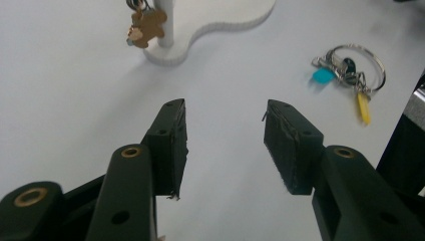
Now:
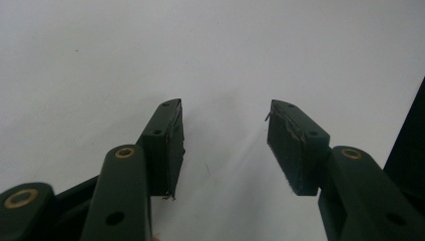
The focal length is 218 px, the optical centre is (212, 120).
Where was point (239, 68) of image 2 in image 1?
[259, 178]
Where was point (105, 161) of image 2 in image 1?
on the gripper
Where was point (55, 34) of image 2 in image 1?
hidden
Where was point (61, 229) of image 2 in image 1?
on the gripper
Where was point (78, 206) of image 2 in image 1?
on the gripper
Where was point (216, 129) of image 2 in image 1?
[248, 217]
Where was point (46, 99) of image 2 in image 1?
[166, 209]
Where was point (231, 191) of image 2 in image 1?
out of view
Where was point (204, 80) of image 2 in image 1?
[240, 188]
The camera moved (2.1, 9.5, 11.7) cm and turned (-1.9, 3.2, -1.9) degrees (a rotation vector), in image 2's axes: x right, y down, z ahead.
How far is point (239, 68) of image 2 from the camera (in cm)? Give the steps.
Match in image 1: (259, 178)
Lens distortion: small
Corrected for the turn = (259, 178) rotated by (1.9, -3.2, 1.9) degrees = (244, 171)
Parallax in y = 171 - 68 = 103 px
Pixels from centre = 171 - 120 = 51 px
Depth = (focal length · move down - pixels from centre · move ahead) / parallax = (218 · 9.5 - 51 · 11.7) / 103 = (2071 - 596.7) / 103 = 1474.3 / 103 = 14.3 cm
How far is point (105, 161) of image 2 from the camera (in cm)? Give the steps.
Match in image 1: it moves with the camera, so can't triangulate
Estimated depth ≈ 6.7 cm
